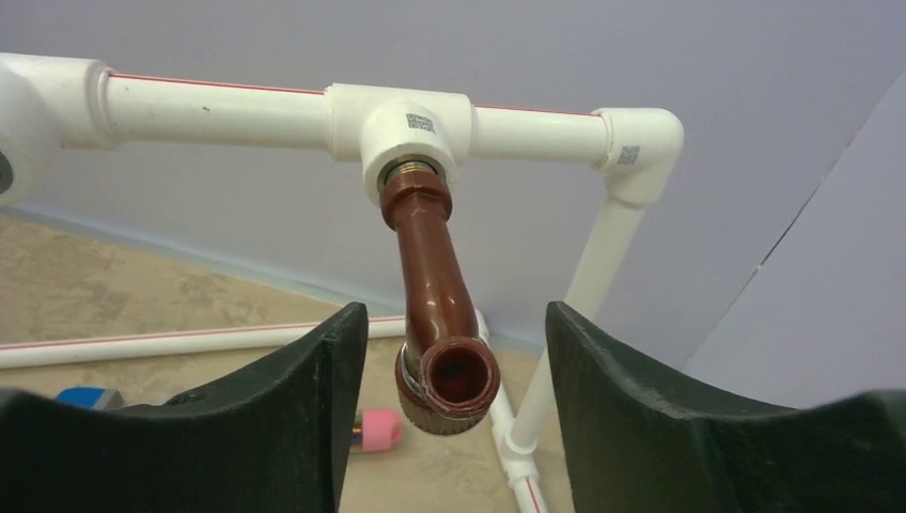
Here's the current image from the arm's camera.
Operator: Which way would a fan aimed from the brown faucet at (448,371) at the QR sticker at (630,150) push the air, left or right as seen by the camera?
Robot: right
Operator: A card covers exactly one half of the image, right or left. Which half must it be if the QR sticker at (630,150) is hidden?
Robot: right
